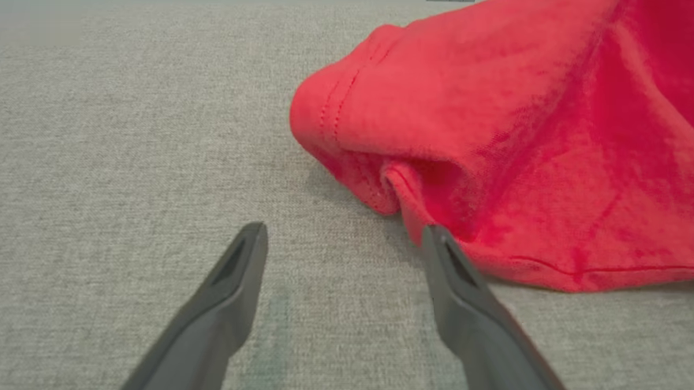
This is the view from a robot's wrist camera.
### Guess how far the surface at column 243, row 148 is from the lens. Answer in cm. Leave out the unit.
16.7

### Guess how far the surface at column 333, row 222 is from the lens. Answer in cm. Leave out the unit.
14.2

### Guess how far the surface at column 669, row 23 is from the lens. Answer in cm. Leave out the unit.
16.0

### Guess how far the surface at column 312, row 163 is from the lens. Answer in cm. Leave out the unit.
16.2

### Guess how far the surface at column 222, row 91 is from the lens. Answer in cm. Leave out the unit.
19.5

